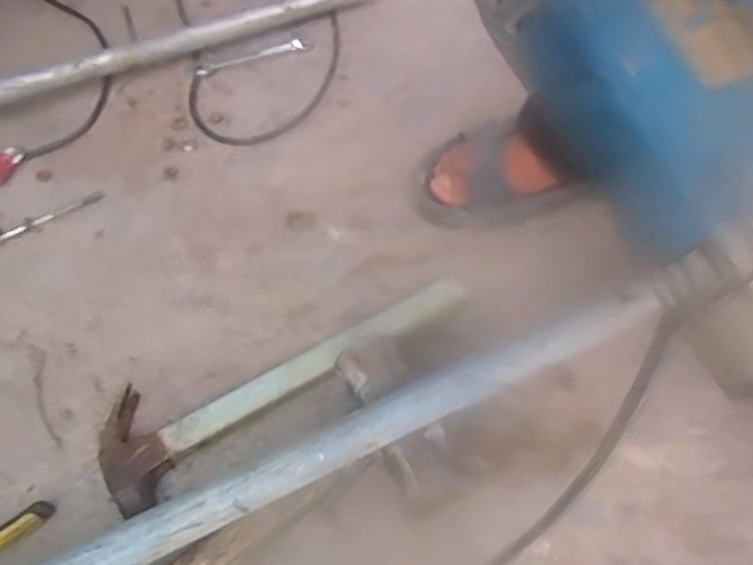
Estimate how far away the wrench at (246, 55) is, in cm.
87.5
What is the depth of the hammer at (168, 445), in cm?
61.8
